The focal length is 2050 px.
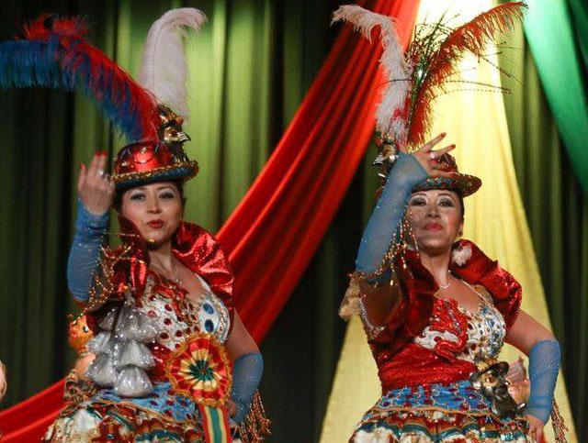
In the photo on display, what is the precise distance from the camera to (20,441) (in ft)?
25.7

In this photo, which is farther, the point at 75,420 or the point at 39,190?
the point at 39,190

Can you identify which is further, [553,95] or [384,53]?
[553,95]

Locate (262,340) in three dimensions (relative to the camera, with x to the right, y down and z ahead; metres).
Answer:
(-0.13, 0.48, 8.32)

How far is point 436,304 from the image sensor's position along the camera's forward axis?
594cm

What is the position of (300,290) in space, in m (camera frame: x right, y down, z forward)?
(0.03, 0.28, 8.36)

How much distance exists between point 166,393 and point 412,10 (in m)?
3.07

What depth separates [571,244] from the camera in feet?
26.9

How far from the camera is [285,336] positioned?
27.4ft

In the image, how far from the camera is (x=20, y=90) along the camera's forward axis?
8933 millimetres

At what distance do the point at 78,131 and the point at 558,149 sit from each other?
2.04 m

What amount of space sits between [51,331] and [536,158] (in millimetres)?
2153

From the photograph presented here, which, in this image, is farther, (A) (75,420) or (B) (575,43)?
(B) (575,43)

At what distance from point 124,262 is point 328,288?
8.73 ft

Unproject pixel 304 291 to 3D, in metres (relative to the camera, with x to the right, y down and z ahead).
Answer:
(0.04, 0.29, 8.37)

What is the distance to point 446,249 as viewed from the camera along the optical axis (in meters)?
6.27

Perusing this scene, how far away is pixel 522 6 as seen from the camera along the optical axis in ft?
20.8

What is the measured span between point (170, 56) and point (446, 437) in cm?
155

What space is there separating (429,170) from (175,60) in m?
1.26

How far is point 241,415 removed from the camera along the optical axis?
5.89 meters

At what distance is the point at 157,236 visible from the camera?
5860mm
